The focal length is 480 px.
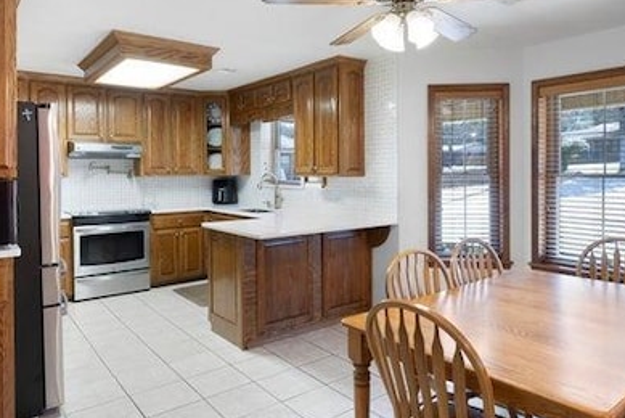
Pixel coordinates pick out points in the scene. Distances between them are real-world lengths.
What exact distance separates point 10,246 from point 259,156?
3.88 m

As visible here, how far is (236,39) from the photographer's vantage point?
3559 mm

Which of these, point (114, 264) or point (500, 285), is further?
point (114, 264)

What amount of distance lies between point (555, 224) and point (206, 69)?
3074 mm

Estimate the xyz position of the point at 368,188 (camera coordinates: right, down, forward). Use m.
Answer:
(0.51, -0.19, 4.31)

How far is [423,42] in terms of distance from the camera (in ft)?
6.96

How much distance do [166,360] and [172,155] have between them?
281cm

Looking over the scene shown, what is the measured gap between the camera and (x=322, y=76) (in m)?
4.33

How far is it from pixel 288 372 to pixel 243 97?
3.36 meters

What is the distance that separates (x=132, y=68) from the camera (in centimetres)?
390

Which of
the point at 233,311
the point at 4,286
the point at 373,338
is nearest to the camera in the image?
the point at 373,338

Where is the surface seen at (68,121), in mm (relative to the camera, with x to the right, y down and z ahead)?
(-2447, -896, 4974)

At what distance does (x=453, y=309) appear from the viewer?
212cm

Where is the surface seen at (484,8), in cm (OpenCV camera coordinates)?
(106, -123, 284)

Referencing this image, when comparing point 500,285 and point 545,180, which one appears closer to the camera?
point 500,285

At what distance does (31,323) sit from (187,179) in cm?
354

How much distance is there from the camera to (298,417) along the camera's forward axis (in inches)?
105

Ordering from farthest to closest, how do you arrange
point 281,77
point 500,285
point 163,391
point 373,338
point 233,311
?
point 281,77 > point 233,311 > point 163,391 > point 500,285 > point 373,338

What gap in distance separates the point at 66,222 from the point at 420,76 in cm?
364

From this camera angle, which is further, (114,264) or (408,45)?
(114,264)

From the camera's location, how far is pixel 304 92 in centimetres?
457

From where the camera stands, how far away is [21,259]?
268cm

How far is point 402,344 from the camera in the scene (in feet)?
4.91
